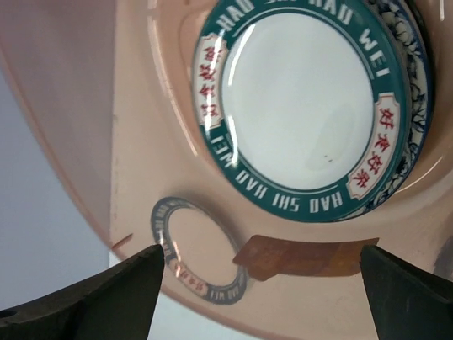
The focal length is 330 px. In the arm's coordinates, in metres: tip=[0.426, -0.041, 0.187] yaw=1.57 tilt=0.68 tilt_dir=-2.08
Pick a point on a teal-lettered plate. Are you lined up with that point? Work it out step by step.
Teal-lettered plate: pixel (303, 104)
Where the gripper would land if it went straight down: (370, 155)
Gap right in the image: about -0.058 m
Gap up in the image: about 0.030 m
Image right, in the arm's axes = (cos(yaw), sin(yaw)) = (cos(1.57), sin(1.57)) = (0.001, 1.000)
Image up, in the arm's axes = (-sin(yaw), cos(yaw)) = (-1.000, 0.001)
Move = gap right * image right + gap up * image up = -0.058 * (0.001, 1.000) + 0.030 * (-1.000, 0.001) = (-0.030, -0.058) m
New position = tip + move = (0.426, -0.041) + (-0.030, -0.058) = (0.396, -0.099) m
Distance to move = sqrt((-0.030)^2 + (-0.058)^2) = 0.065 m
Lined up (within 0.02 m)? 0.065 >= 0.02, so no
